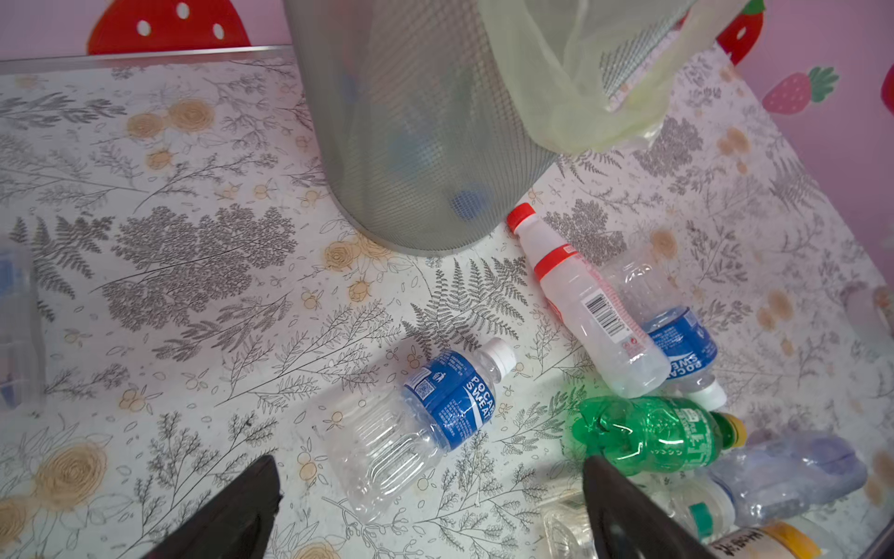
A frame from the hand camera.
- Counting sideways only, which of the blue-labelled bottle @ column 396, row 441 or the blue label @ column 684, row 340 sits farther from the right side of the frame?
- The blue-labelled bottle.
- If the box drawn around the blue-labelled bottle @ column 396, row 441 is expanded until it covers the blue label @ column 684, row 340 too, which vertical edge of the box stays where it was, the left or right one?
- Left.
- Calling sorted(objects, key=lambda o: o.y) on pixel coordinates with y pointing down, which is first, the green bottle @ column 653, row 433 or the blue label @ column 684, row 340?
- The blue label.
